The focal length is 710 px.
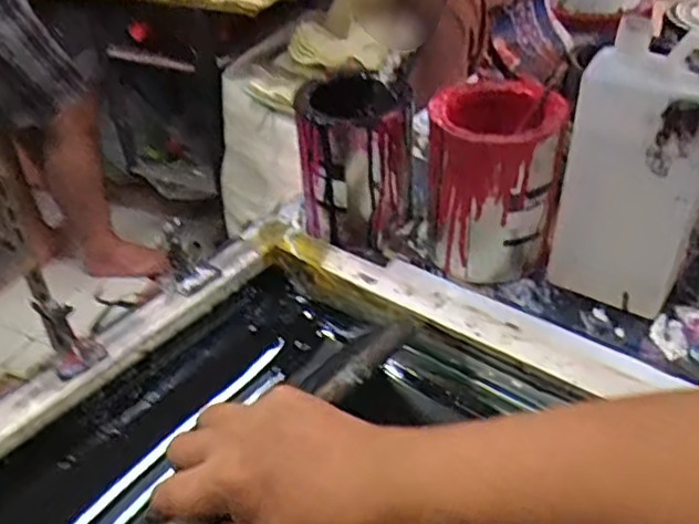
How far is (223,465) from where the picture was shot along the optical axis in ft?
1.262

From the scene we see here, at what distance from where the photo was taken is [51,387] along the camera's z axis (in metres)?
0.524

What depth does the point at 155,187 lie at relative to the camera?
6.679 feet

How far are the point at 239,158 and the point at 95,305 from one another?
0.635m

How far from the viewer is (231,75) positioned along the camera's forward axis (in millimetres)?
1613

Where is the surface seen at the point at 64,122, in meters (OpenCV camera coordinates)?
(-0.681, -0.334, 1.694)

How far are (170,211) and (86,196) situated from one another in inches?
10.32

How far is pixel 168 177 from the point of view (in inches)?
79.21

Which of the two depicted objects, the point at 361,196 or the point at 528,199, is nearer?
the point at 528,199

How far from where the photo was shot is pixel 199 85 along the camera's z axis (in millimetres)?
1793

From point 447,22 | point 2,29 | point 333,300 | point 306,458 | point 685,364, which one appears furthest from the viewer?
point 2,29

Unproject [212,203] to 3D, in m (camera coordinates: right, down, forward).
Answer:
(-0.392, -0.166, 2.032)

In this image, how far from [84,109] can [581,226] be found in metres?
1.433

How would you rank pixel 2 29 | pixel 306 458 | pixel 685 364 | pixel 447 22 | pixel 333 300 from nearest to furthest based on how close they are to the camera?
pixel 306 458
pixel 685 364
pixel 333 300
pixel 447 22
pixel 2 29

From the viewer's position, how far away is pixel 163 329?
56.7 centimetres

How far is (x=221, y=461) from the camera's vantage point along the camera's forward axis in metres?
0.387

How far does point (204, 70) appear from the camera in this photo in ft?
5.766

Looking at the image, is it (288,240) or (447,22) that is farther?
(447,22)

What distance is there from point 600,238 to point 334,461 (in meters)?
0.401

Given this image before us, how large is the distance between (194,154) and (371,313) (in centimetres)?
147.6

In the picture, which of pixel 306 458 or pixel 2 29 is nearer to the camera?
pixel 306 458

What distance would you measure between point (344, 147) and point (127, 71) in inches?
54.81

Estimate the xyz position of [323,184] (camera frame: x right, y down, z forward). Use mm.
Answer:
(-24, -72, 658)
